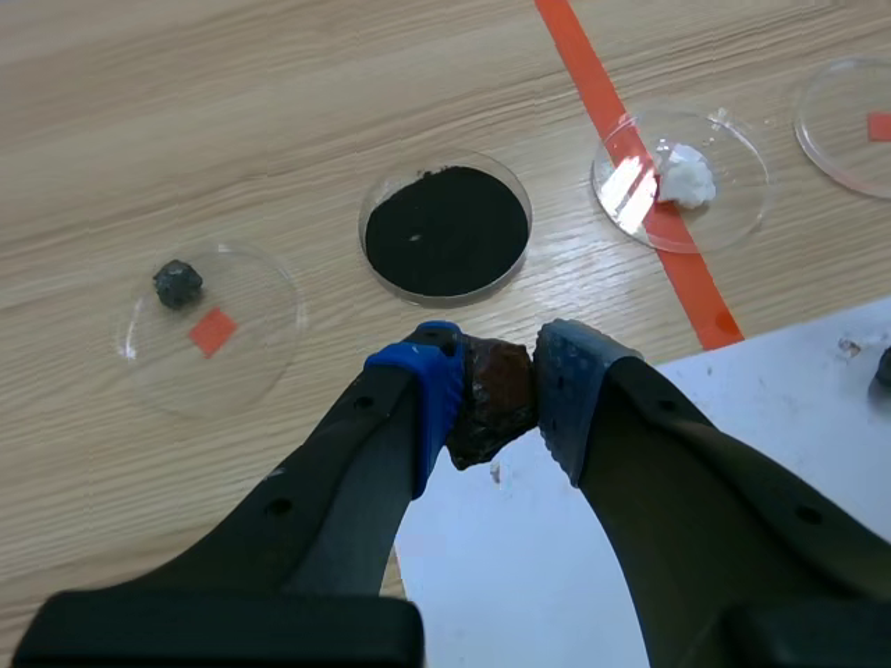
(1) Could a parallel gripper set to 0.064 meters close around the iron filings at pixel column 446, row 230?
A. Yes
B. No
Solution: B.
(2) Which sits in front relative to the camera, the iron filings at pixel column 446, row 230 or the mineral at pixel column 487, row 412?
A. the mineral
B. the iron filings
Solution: A.
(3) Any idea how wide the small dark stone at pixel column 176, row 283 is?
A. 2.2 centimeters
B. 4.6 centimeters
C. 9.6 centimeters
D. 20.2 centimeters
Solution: A.
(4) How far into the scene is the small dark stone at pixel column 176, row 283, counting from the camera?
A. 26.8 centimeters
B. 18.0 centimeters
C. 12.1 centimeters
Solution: A.
